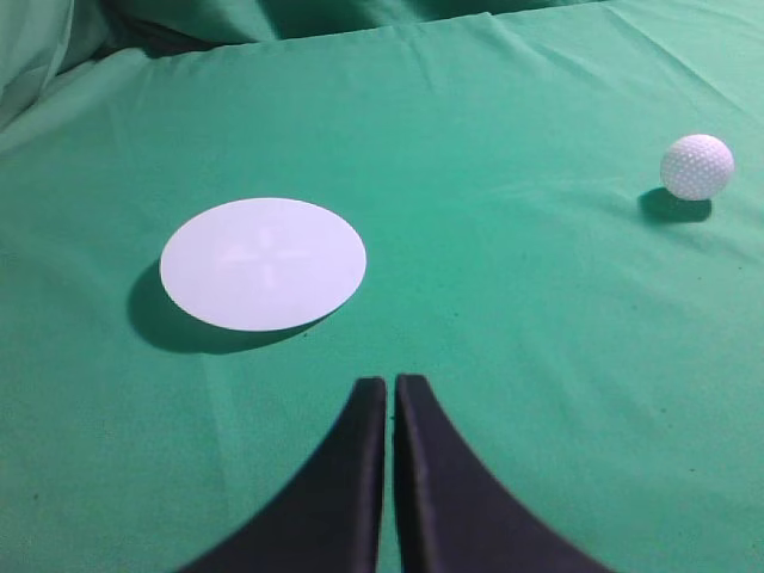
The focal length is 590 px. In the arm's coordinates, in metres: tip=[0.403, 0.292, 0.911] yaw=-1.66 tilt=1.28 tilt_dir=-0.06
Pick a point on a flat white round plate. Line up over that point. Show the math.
Flat white round plate: at (263, 262)
Going straight down, the gripper lands: below the picture
Gap right in the picture ≈ -0.083 m
Gap up in the picture ≈ 0.196 m
Picture right, in the arm's axes = (cos(yaw), sin(yaw)) = (cos(-1.66), sin(-1.66)) = (-0.089, -0.996)
Picture up, in the arm's axes = (-sin(yaw), cos(yaw)) = (0.996, -0.089)
Move = gap right · picture right + gap up · picture up = -0.083 · (-0.089, -0.996) + 0.196 · (0.996, -0.089) = (0.203, 0.065) m
Target = tip + move = (0.403, 0.292) + (0.203, 0.065) = (0.606, 0.357) m
Length of the move = √(0.203² + 0.065²) = 0.213 m
Lined up before moving (within 0.02 m)? 0.213 ≥ 0.02, so no
